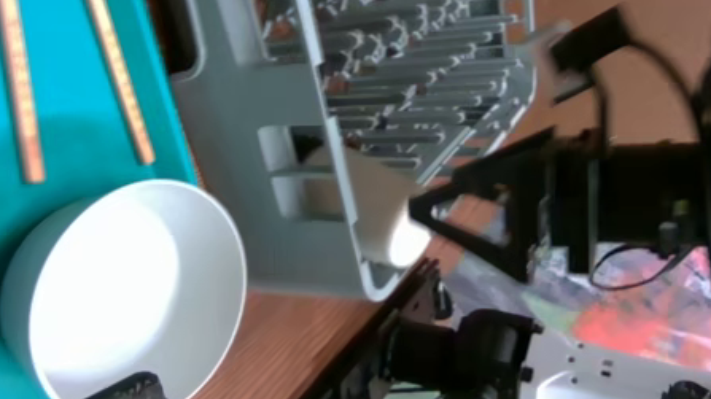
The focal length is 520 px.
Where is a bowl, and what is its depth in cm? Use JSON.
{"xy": [124, 280], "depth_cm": 28.2}
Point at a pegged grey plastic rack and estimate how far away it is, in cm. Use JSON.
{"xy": [347, 26], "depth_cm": 42.9}
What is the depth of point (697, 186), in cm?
25.4
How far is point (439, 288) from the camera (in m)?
0.651
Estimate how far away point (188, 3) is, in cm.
27.5
